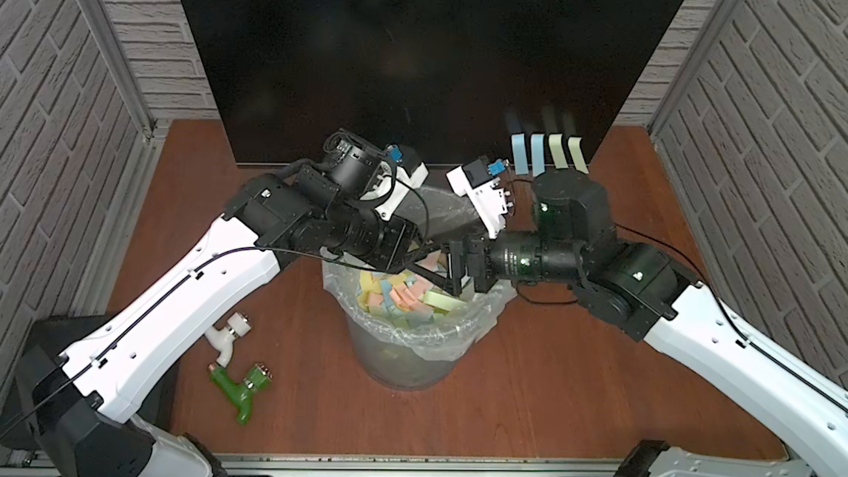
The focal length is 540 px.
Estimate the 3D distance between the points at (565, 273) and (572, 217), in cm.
7.5
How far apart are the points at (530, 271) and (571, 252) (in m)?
0.062
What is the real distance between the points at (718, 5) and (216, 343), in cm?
109.7
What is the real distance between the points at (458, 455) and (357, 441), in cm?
15.3
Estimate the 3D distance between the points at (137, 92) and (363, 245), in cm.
80.9
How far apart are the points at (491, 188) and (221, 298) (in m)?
0.316
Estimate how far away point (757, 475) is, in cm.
53.1
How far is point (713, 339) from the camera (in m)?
0.462
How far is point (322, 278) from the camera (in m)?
0.684
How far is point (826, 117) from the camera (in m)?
0.798
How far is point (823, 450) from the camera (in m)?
0.418
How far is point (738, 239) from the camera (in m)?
0.990
